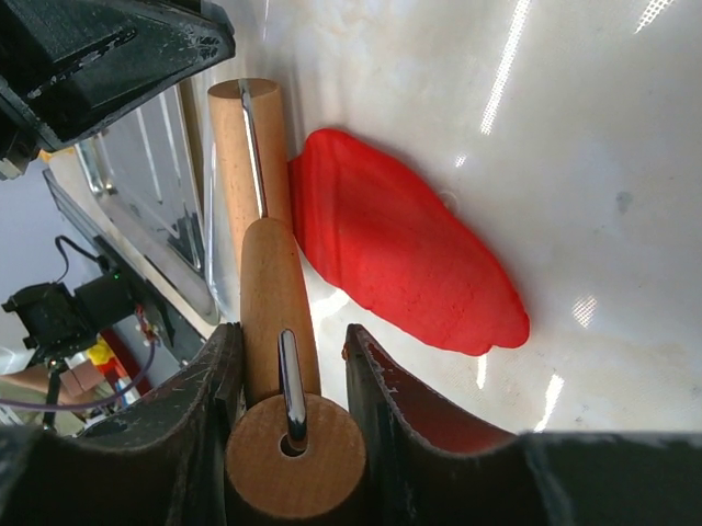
The actual distance between the surface at column 90, row 366 and the surface at column 226, row 102 is close to 113 cm.
The distance of the surface at column 171, row 95 from the surface at column 302, row 153 is about 12 cm.
Between the surface at column 90, row 366 and the surface at column 236, row 285, the one lying at greater depth is the surface at column 90, row 366.
